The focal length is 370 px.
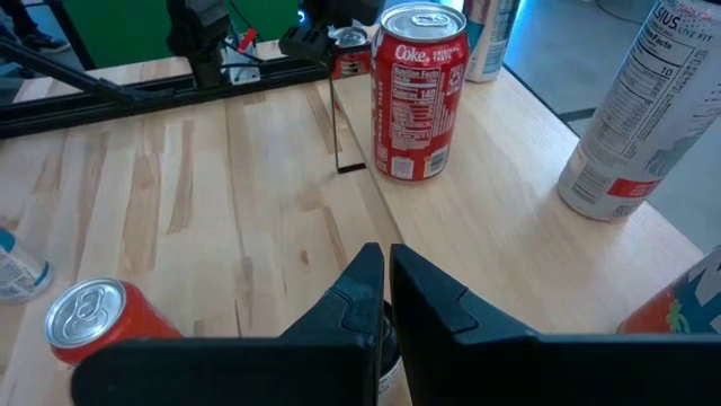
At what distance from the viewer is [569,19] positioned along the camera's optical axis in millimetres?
2658

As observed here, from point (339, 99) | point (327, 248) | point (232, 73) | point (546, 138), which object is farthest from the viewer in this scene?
point (232, 73)

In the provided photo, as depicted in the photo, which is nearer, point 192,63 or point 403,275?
point 403,275

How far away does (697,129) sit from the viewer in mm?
203

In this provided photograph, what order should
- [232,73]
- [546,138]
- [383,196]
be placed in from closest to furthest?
[383,196] → [546,138] → [232,73]

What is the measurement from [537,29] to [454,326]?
3.07m

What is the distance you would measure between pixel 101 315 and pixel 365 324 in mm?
288

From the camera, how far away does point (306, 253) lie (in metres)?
0.44

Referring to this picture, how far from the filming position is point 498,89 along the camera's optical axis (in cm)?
39.3

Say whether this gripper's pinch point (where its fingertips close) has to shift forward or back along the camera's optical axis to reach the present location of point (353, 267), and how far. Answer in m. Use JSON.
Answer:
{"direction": "back", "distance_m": 0.023}

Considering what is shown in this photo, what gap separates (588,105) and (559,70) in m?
0.37

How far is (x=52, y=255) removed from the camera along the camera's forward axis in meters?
0.45

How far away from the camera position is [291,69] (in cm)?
69.5

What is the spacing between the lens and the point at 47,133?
1.998ft

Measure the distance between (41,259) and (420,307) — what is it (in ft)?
1.67

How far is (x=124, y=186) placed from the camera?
521 millimetres

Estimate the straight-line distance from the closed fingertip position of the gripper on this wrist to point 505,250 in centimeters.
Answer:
18.0

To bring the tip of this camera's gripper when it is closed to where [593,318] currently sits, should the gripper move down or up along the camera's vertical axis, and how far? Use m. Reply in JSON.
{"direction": "down", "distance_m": 0.056}

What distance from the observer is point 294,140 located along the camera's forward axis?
1.889 feet

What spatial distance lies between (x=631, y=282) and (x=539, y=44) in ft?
8.76

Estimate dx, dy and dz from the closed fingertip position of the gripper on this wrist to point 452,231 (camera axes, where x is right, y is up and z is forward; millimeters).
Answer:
(60, -5, 164)

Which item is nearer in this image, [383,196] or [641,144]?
[641,144]

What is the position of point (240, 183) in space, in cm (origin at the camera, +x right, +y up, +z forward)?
(-16.7, 2.3, 51.8)

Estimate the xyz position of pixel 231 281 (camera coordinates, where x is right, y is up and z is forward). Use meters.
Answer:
(-0.145, -0.093, 0.418)

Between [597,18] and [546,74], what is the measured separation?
962 mm

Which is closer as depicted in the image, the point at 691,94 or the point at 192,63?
the point at 691,94

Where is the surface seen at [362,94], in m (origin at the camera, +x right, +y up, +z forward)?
(0.004, 0.112, 0.387)
